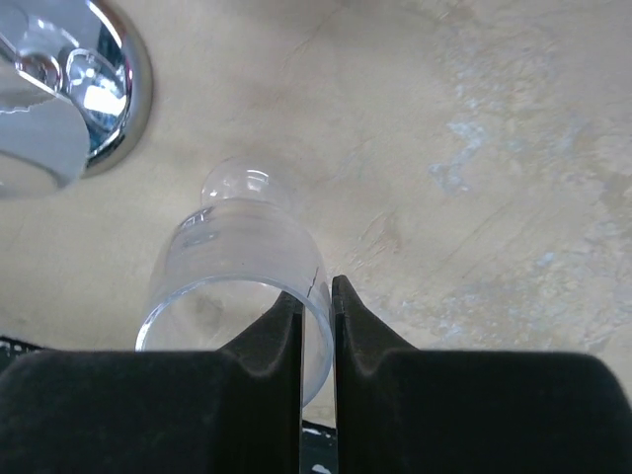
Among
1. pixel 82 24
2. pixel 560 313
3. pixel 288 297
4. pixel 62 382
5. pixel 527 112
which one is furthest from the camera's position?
pixel 560 313

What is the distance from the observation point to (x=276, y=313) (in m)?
0.104

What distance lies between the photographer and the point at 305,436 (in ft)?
1.156

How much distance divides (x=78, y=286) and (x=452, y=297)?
32.4 cm

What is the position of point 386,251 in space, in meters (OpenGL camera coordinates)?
(0.054, -0.008, -0.326)

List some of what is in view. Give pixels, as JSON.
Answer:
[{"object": "clear wine glass", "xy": [232, 252]}]

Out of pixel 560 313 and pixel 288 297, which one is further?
pixel 560 313

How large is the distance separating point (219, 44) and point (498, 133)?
0.754ft

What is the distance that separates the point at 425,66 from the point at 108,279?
316 millimetres

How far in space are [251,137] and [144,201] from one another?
0.341ft

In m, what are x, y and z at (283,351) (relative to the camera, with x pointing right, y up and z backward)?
(-0.008, -0.022, -0.078)

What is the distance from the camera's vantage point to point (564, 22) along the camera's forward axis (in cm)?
29.3

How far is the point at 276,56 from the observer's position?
29.9cm

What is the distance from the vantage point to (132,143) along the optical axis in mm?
308

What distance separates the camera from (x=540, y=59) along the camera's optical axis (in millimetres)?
298

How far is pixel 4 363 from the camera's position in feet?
1.122

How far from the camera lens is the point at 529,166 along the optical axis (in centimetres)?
31.2
